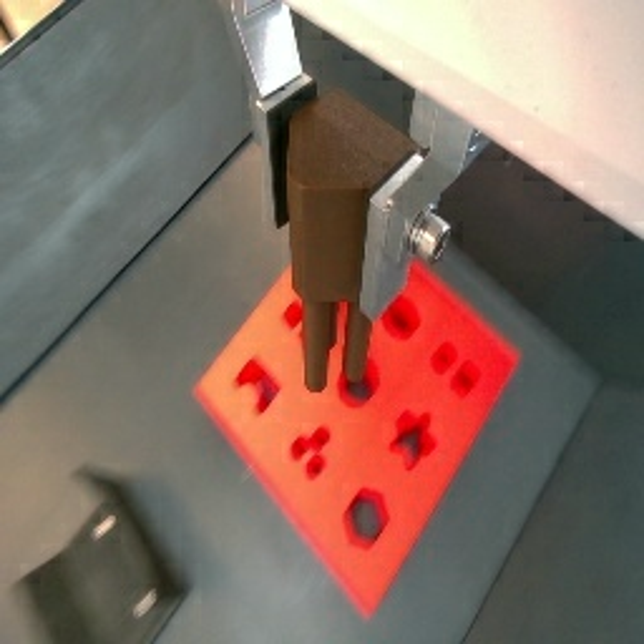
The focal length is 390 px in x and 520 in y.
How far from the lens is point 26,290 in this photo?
463 mm

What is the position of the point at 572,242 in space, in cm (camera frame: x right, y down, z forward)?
(25.1, -5.8, 37.8)

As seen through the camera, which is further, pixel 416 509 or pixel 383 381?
pixel 383 381

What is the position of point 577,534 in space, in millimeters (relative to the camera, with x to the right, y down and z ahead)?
(233, 142, 345)

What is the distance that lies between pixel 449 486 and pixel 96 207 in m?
0.479

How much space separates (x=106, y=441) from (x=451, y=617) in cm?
38.8

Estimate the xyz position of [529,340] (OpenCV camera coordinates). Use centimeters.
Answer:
(24.2, 1.6, 44.0)

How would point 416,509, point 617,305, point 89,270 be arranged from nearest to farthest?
1. point 416,509
2. point 617,305
3. point 89,270

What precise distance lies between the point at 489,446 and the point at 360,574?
6.81 inches

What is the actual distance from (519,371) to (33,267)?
569 millimetres

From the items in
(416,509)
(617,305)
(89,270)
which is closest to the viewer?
(416,509)

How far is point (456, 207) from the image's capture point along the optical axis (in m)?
0.455

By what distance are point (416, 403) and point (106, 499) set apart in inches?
11.87

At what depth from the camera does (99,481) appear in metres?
0.377

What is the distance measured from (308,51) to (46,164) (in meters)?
0.335

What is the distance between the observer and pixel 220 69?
534 millimetres

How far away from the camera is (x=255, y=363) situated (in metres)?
0.410

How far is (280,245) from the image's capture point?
0.505m

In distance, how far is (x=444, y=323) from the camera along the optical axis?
15.84 inches

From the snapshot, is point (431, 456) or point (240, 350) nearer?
point (431, 456)

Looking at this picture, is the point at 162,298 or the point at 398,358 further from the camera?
the point at 162,298

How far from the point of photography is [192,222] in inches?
20.75

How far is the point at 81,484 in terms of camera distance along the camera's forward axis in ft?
1.415
